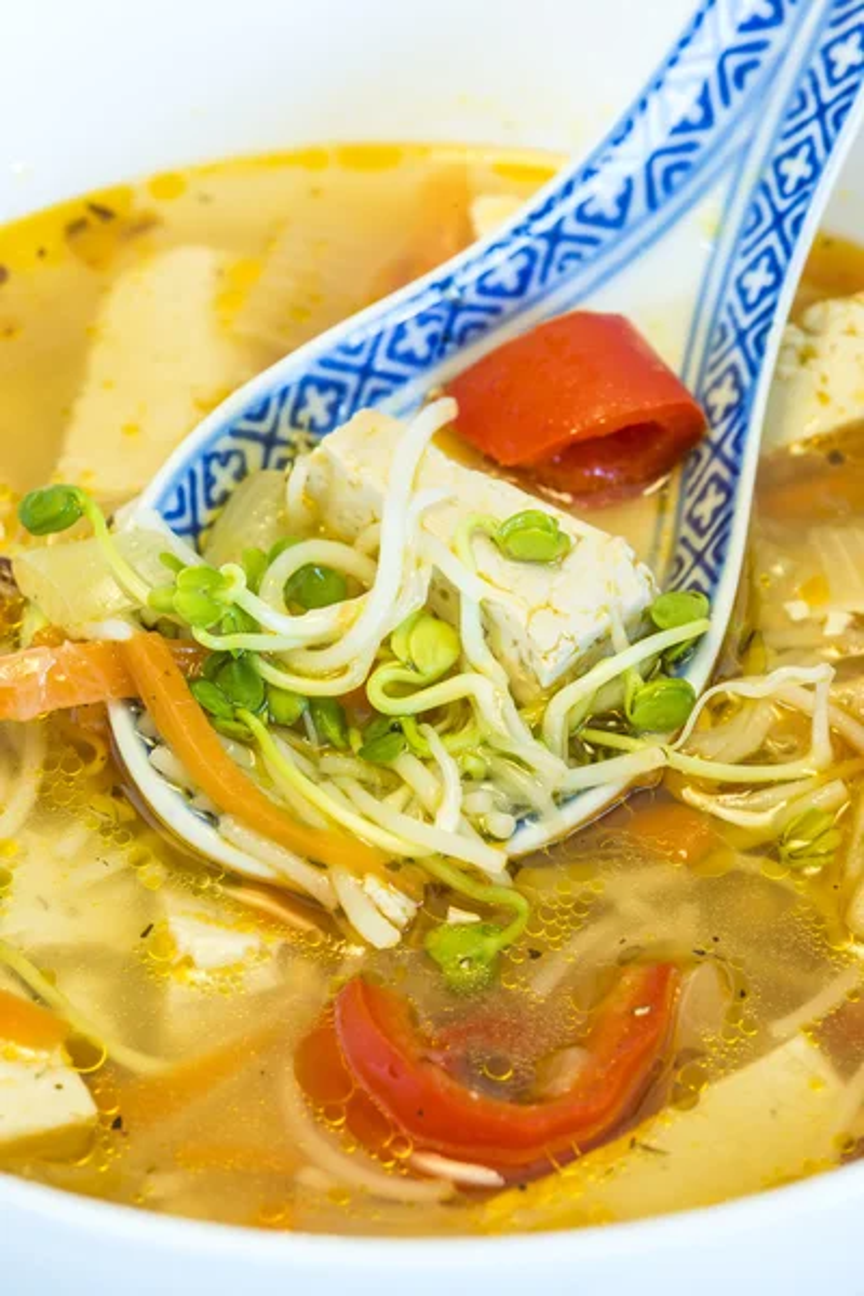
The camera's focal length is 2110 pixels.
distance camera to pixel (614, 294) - 8.2 in
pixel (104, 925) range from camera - 6.5 in
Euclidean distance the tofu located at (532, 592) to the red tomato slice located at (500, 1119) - 1.6 in
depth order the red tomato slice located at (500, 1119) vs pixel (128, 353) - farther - Pixel (128, 353)
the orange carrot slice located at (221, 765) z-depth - 6.4 in
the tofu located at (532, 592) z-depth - 6.6 in
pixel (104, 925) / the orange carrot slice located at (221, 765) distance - 0.6 in
